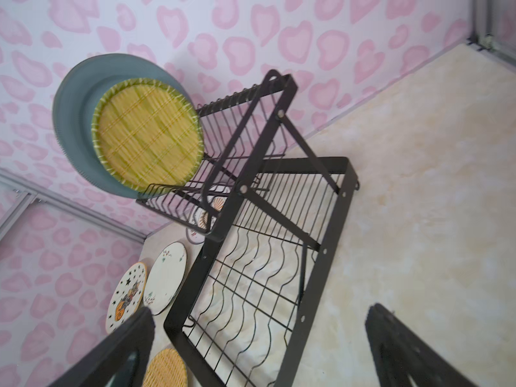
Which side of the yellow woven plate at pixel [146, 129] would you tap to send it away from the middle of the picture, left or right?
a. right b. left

a

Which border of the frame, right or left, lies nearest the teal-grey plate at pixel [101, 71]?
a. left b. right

a

